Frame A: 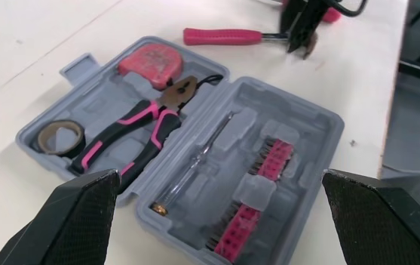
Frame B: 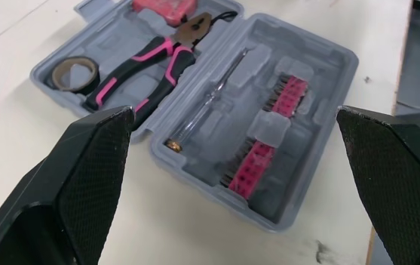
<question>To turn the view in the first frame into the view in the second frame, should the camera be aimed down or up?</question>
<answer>down</answer>
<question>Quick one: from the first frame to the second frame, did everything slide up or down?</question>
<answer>up</answer>
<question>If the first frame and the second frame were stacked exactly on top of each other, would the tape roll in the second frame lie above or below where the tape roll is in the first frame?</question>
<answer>above</answer>
